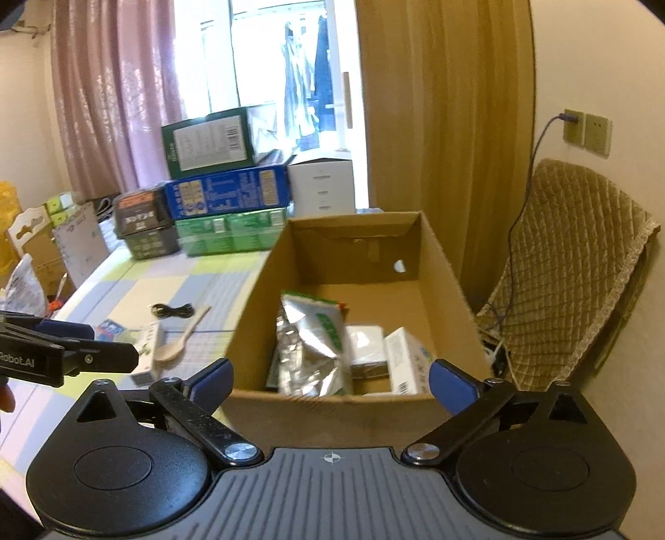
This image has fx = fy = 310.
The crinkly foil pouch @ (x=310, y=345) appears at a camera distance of 0.32 m.
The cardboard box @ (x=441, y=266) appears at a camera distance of 0.35 m.
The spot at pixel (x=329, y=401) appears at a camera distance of 0.20 m.
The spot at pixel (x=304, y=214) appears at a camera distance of 0.65 m.
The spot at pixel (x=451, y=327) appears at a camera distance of 0.32 m.
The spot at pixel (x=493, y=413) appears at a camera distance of 0.07 m.
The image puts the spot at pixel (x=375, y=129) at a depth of 0.70 m.
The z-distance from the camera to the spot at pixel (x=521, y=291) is 0.75 m.
